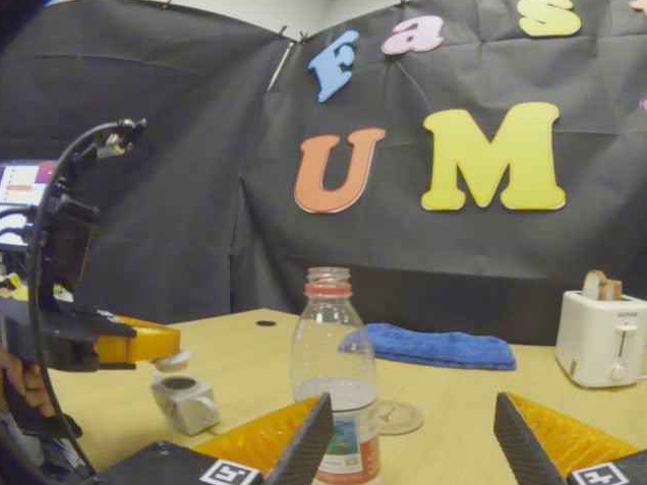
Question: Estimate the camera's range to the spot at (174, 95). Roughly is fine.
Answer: Estimated at 1260 mm.

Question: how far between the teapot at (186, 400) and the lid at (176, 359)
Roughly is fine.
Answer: Estimated: 52 mm.

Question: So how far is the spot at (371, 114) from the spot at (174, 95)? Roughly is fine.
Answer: Close to 920 mm.

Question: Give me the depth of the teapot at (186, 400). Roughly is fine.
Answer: It's 301 mm away.

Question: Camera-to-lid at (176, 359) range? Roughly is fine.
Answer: 304 mm.

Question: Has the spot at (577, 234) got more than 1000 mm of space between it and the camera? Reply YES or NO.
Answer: NO

